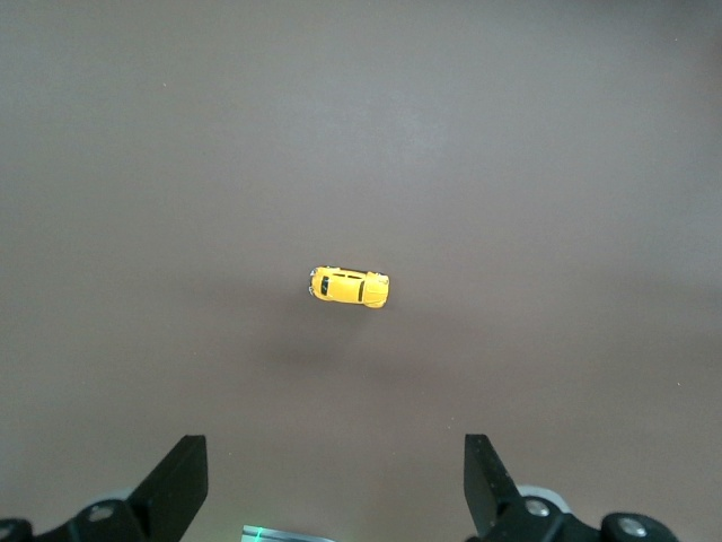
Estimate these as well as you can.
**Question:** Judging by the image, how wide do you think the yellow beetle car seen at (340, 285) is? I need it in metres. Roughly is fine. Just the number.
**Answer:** 0.04

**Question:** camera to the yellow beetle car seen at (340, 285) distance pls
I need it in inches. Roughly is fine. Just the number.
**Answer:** 23

